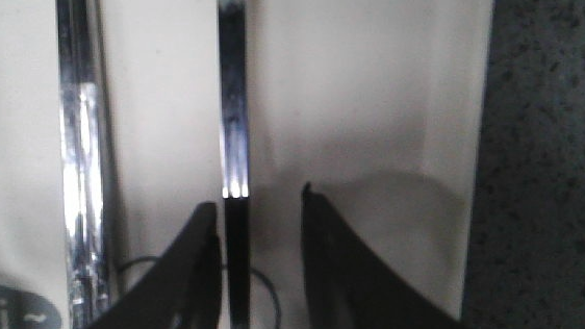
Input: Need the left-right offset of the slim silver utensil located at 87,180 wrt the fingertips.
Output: left by 1.8 in
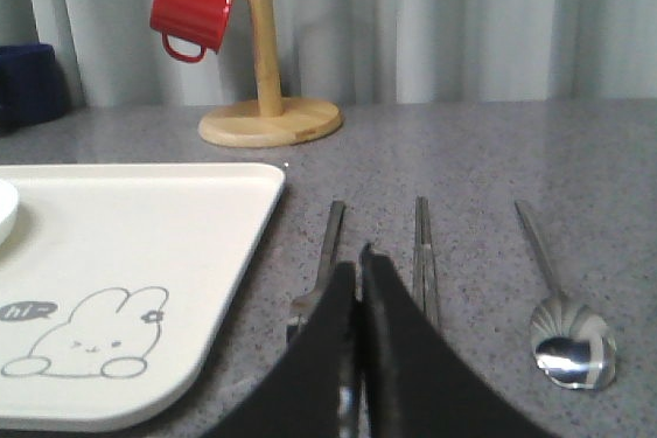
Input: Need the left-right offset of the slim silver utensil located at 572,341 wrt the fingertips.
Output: right by 3.7 in
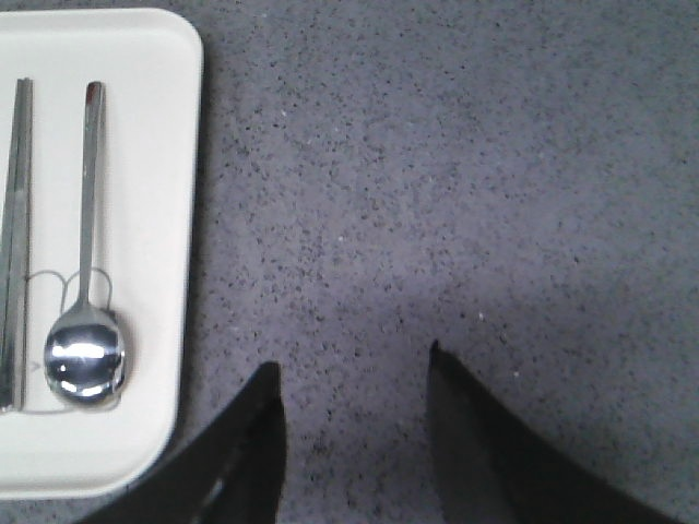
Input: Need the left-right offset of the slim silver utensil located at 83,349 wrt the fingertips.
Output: left by 4.9 in
